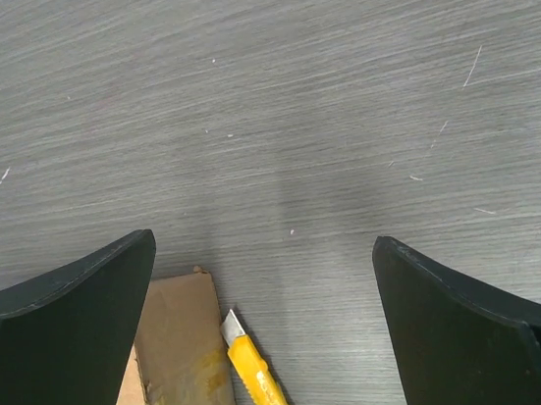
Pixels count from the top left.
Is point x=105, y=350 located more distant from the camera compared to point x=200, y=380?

no

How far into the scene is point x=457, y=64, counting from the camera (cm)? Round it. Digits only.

26

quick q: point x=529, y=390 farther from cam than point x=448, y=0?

no

